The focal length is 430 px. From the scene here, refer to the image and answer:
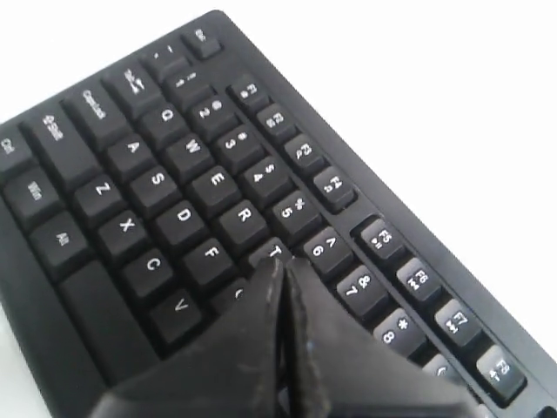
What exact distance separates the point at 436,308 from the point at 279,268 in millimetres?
75

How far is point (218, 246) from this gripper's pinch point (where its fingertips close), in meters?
0.048

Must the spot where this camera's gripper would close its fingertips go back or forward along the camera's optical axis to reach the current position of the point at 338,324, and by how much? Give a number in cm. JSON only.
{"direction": "back", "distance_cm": 4.0}

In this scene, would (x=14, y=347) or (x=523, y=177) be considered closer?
(x=14, y=347)

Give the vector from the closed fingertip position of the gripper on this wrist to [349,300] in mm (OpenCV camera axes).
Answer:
(24, 5, 33)

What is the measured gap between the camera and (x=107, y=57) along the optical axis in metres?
0.217

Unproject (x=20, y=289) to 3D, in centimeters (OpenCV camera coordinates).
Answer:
(-9.3, 3.6, 15.7)

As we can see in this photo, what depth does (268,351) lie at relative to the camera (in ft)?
0.227

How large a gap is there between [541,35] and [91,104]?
23.6cm

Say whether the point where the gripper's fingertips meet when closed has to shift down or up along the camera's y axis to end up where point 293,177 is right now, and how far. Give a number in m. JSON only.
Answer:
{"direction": "up", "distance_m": 0.039}

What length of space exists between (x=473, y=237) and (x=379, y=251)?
5.4cm

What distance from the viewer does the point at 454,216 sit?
0.622ft

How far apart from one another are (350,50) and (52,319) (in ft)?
0.604

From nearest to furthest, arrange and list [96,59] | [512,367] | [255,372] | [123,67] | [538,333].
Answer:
[255,372], [512,367], [538,333], [123,67], [96,59]

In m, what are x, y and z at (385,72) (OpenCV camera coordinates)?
(0.055, -0.061, 0.222)

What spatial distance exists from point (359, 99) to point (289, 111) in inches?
1.82

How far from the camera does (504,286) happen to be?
0.582ft

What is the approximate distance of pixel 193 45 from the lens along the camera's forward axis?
0.198m

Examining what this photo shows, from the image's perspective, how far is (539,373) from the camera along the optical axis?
14.7 centimetres

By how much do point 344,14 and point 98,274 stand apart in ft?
0.602

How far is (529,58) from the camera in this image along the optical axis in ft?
0.755

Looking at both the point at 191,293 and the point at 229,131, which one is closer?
the point at 191,293

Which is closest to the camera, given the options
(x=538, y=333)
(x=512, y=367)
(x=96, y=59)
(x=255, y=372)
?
(x=255, y=372)

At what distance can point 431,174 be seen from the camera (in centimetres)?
19.8

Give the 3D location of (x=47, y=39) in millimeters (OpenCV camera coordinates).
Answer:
(-117, -77, 220)

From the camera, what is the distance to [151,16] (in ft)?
0.756

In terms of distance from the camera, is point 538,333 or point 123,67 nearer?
point 538,333
